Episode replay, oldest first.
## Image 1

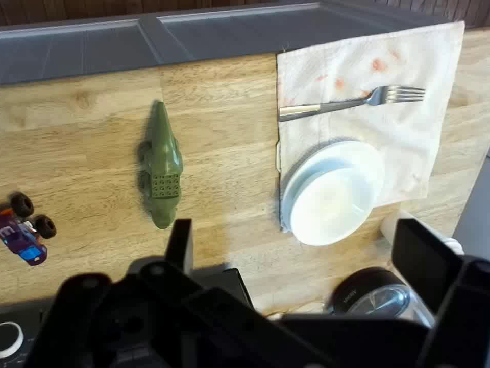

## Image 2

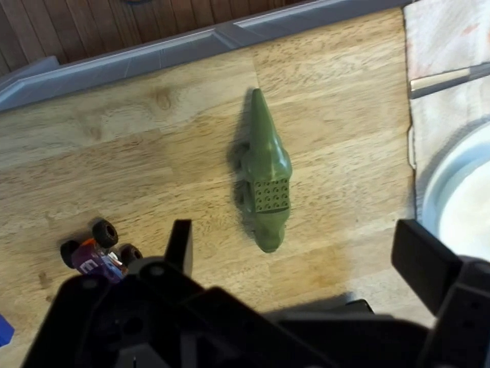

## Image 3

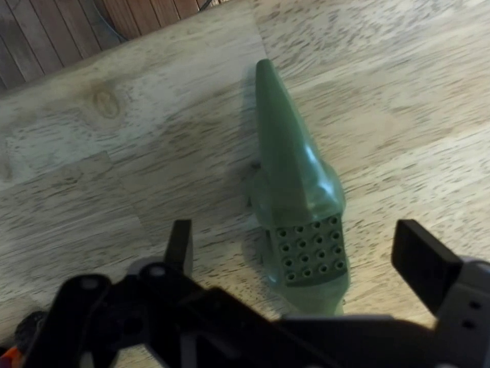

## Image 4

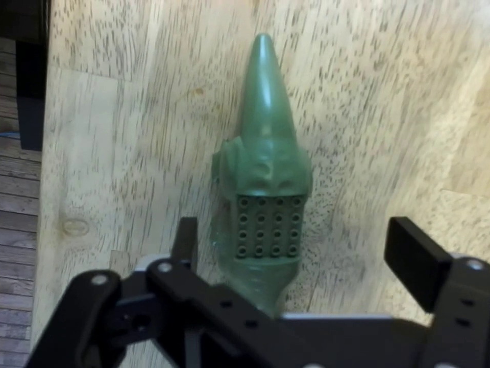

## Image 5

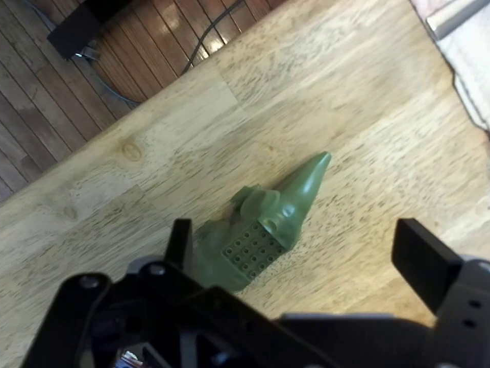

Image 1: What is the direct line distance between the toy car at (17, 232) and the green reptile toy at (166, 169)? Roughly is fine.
189mm

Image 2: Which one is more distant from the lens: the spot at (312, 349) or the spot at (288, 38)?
the spot at (288, 38)

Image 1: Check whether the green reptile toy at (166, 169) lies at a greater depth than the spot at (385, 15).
no

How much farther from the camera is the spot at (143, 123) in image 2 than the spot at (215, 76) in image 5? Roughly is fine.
64mm

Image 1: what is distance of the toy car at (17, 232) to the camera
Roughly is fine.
418mm

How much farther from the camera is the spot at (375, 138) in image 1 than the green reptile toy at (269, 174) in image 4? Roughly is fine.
398mm

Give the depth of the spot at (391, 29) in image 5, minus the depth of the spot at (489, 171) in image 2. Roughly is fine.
-126mm

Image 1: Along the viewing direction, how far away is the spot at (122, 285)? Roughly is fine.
113mm

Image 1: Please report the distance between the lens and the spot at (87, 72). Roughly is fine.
399mm

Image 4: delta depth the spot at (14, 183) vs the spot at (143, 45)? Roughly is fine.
892mm

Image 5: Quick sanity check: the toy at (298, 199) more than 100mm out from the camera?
yes

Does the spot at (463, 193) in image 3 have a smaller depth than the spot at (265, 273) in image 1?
yes

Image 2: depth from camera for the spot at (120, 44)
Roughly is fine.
1166mm

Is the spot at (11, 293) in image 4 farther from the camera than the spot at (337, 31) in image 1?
yes

